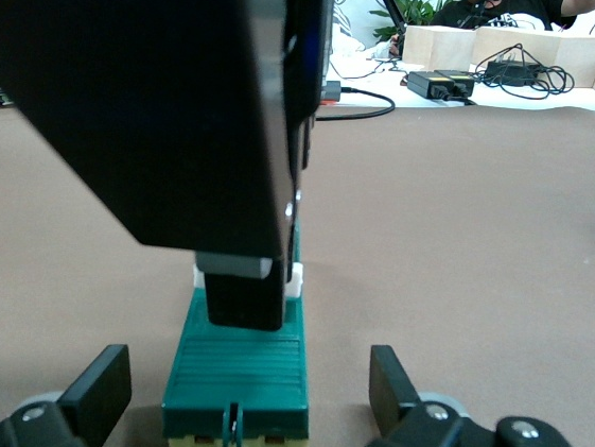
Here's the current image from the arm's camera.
Along the viewing direction, how far away is point <438, 125>?
~504 mm
Could you check if point <354, 327> is closer to the camera than 400 mm?
yes
Give me the range from the camera to point <450, 117>.
~541 mm
Need the closer of point <532, 349> and point <2, 196> to the camera.
point <532, 349>
